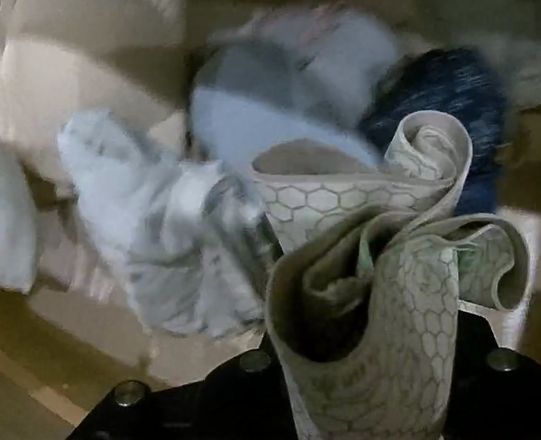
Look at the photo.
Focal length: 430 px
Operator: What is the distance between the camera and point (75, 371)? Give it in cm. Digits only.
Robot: 18.5
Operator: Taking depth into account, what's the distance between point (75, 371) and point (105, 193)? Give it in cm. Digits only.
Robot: 9.2
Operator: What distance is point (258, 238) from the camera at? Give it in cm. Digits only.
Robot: 17.5
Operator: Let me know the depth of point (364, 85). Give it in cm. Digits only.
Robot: 19.0
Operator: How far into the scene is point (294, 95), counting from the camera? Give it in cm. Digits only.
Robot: 16.8
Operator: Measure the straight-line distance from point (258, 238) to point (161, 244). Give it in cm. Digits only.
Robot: 4.0
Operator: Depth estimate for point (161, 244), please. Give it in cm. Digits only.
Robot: 16.8
